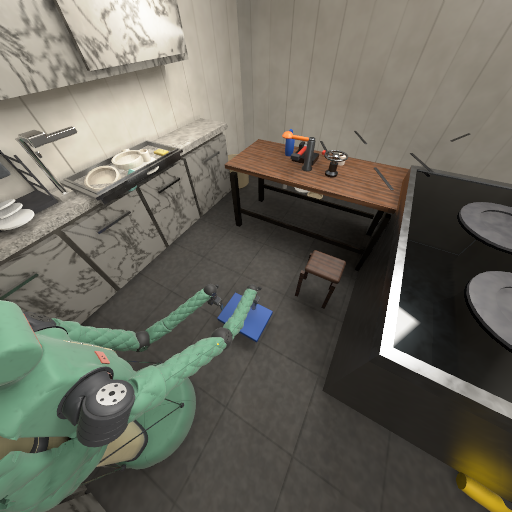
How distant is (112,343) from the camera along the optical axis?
104.0 cm

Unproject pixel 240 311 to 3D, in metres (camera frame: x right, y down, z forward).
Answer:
(-0.096, 0.342, 1.268)

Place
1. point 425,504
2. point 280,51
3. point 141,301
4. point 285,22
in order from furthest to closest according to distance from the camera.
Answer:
point 280,51 → point 285,22 → point 141,301 → point 425,504

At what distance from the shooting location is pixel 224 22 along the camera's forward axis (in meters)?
2.411

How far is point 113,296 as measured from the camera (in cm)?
201.5

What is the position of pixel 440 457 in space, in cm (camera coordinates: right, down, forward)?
(107.4, 117.3, 119.8)

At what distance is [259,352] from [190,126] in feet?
8.383

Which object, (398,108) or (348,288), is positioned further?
(398,108)

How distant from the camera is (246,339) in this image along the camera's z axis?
5.651 ft

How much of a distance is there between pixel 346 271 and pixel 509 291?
1.245m

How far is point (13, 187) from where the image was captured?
1429mm

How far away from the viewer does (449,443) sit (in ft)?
3.269

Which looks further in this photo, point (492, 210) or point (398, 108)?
point (398, 108)

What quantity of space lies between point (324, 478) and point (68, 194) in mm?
2498

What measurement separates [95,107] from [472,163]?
4.104m

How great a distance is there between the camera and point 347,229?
100.46 inches

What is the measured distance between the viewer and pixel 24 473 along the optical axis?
1.768ft

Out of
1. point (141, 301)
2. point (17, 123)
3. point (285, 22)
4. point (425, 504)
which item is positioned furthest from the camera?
point (285, 22)

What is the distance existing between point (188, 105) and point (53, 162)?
5.023ft

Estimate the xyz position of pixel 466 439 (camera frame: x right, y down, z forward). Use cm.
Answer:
(89.9, 78.3, 87.9)

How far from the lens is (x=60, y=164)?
160.0 cm

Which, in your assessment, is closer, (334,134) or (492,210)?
(492,210)

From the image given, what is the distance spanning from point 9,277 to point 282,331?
6.197 feet
